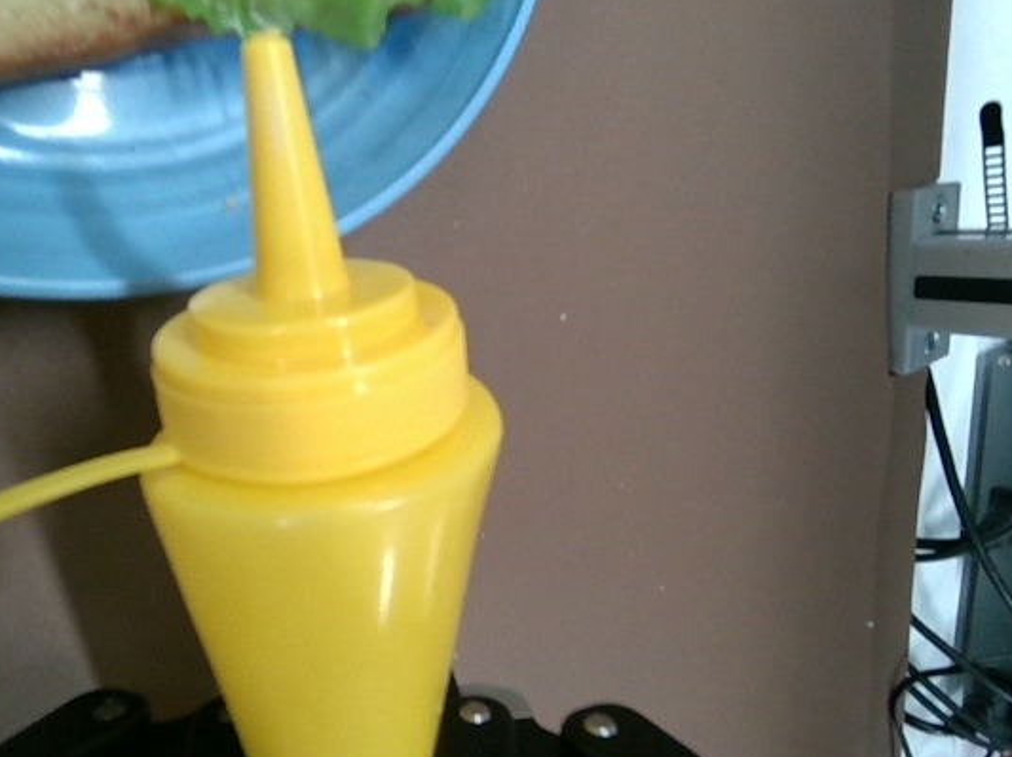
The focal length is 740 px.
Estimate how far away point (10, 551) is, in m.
0.14
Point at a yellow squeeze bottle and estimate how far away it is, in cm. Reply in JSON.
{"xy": [335, 435], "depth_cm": 8.0}
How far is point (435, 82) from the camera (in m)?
0.16
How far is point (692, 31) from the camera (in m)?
0.23
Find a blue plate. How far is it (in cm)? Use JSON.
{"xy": [90, 184], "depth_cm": 13.3}
